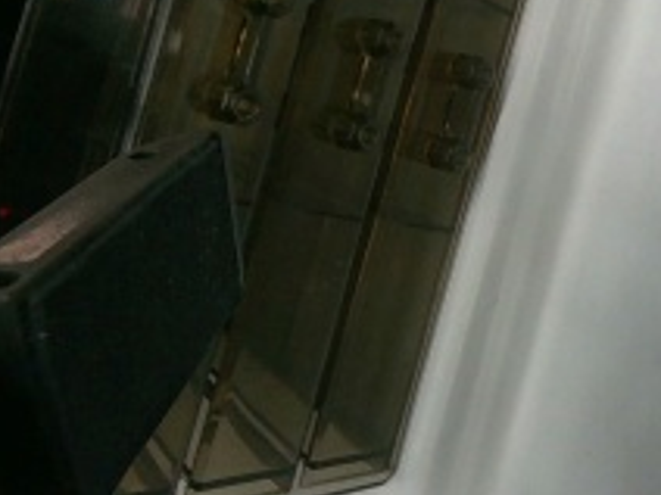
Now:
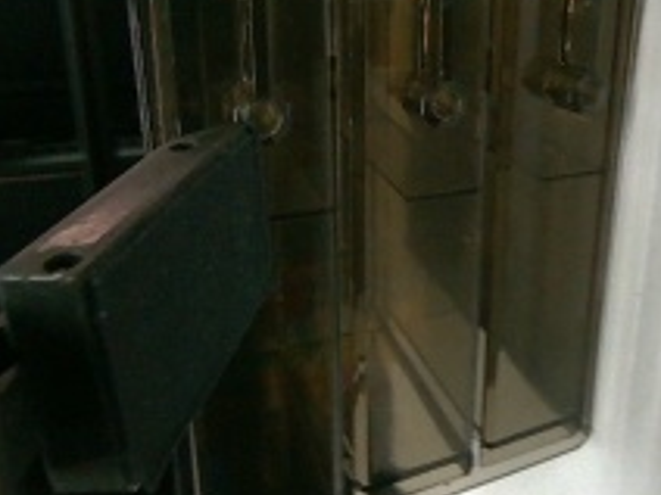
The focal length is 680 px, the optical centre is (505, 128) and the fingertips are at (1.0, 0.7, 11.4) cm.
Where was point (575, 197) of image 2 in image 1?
[426, 249]
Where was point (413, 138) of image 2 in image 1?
[329, 163]
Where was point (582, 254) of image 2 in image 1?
[422, 297]
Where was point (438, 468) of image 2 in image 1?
[255, 481]
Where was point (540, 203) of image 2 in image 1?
[401, 248]
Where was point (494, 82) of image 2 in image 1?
[391, 137]
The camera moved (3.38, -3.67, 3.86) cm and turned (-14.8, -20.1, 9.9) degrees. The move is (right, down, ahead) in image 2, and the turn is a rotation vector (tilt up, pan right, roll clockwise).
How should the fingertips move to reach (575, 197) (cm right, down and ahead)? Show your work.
Match in image 1: (426, 249)
Lens distortion: small
With the camera's turn undone = (426, 249) rotated by (14.8, 20.1, -9.9) degrees = (675, 63)
Disparity in y = 63 - 197 = -134 px
Pixels from centre = 63 - 128 = -65 px
Depth = (focal length * move down - pixels from centre * move ahead) / disparity = (680 * (-3.67) - (-65) * 3.86) / (-134) = (-2495.6 - (-250.9)) / (-134) = -2244.7 / (-134) = 16.8 cm
Right of the camera = (x - centre x) * depth / focal length = (575 - 505) * 16.8 / 680 = 1.7 cm
Down from the camera = (y - centre y) * depth / focal length = (197 - 128) * 16.8 / 680 = 1.7 cm
From the fingertips = (right, down, depth) - fingertips = (1.7, 1.7, 16.8) - (1.0, 0.7, 11.4) = (0.7, 1.0, 5.4) cm
Would the fingertips close on that exact spot? no
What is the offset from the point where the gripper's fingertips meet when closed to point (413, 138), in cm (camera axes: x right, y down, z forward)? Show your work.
Match in image 1: (329, 163)
Lens distortion: small
With the camera's turn undone = (329, 163) rotated by (14.8, 20.1, -9.9) degrees = (564, -5)
Disparity in x = 564 - 413 = 151 px
Pixels from centre = 564 - 505 = 59 px
Depth = (focal length * move right - pixels from centre * move ahead) / disparity = (680 * 3.38 - 59 * 3.86) / 151 = (2298.4 - 227.74) / 151 = 2070.66 / 151 = 13.7 cm
Right of the camera = (x - centre x) * depth / focal length = (413 - 505) * 13.7 / 680 = -1.9 cm
Down from the camera = (y - centre y) * depth / focal length = (138 - 128) * 13.7 / 680 = 0.2 cm
From the fingertips = (right, down, depth) - fingertips = (-1.9, 0.2, 13.7) - (1.0, 0.7, 11.4) = (-2.9, -0.5, 2.3) cm
Would the fingertips close on that exact spot? no
